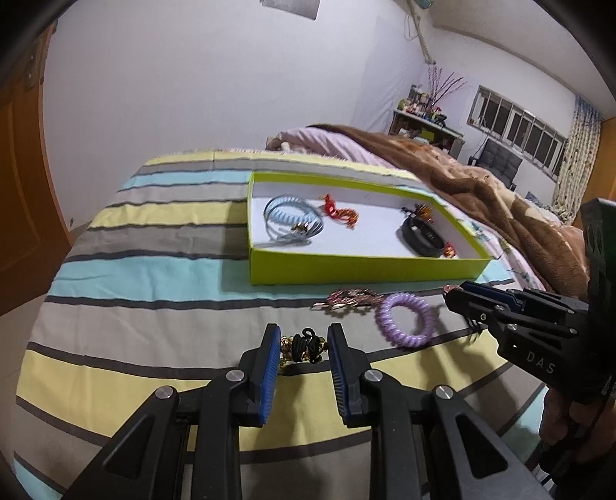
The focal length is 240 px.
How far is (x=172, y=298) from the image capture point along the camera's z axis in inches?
6.11

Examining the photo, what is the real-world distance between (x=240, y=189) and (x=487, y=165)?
258.5 cm

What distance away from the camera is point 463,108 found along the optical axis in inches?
66.95

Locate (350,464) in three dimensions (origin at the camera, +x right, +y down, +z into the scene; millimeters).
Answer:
(25, 108, 96)

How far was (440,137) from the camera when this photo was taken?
6.266ft

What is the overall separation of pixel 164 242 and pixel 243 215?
9.1cm

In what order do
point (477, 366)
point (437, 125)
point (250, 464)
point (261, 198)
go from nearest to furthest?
1. point (250, 464)
2. point (477, 366)
3. point (261, 198)
4. point (437, 125)

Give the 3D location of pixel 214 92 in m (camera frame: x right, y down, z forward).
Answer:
(-0.468, -0.911, 0.901)

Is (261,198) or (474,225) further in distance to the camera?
(474,225)

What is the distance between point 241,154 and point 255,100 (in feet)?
3.40

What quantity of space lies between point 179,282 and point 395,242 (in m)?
0.23

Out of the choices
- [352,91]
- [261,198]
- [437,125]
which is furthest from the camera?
[437,125]

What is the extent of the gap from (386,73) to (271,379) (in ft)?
8.03

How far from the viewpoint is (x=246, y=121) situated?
3.762 ft

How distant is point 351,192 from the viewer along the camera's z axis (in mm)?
303

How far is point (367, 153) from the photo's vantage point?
23.95 inches

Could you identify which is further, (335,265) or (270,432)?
(335,265)

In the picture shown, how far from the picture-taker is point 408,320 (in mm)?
181

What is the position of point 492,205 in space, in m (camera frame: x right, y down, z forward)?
(0.596, -0.202, 0.560)

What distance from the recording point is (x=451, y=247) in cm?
27.3

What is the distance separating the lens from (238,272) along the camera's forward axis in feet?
0.61

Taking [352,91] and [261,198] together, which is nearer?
[261,198]

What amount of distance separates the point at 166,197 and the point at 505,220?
2.785 feet
